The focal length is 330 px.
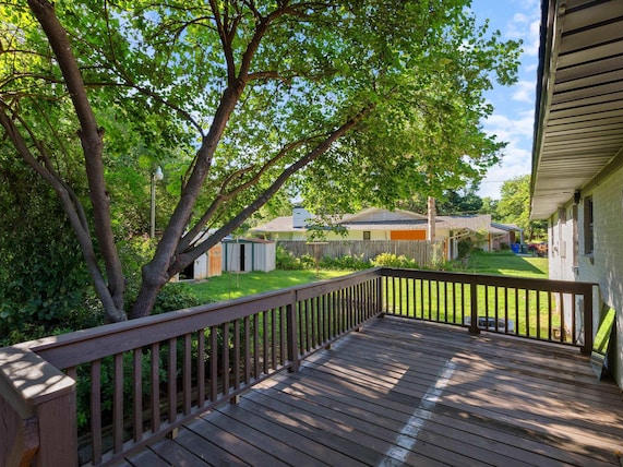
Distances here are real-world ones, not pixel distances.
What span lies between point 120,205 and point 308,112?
318 cm

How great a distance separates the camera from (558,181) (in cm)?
488

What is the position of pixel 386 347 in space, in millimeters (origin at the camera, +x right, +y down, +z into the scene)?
(962, 1454, 4195)

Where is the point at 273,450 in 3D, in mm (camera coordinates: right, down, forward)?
(-256, 1451, 2207)

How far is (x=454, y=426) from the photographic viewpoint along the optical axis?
8.13 ft

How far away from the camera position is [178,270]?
3838 mm

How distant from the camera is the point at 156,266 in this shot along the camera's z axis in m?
3.56

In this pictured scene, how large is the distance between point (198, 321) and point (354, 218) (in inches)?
776

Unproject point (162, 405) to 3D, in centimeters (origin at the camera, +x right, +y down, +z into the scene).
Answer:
(-134, 154, 297)

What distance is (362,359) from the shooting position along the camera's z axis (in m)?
3.80

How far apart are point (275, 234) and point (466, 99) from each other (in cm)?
1847

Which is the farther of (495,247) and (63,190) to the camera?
(495,247)

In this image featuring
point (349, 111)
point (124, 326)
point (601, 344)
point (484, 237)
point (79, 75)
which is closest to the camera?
point (124, 326)

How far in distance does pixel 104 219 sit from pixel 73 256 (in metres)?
0.70

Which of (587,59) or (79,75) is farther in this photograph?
(79,75)

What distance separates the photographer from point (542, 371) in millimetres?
3441

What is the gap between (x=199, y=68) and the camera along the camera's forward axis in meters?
4.71

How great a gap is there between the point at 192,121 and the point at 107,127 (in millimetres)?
1190

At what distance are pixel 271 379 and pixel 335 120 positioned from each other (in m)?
3.78

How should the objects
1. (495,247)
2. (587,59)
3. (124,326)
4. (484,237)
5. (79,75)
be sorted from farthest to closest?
(495,247)
(484,237)
(79,75)
(124,326)
(587,59)

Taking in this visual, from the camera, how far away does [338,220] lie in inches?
284

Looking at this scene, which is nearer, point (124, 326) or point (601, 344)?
point (124, 326)

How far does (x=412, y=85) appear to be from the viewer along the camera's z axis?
14.1ft
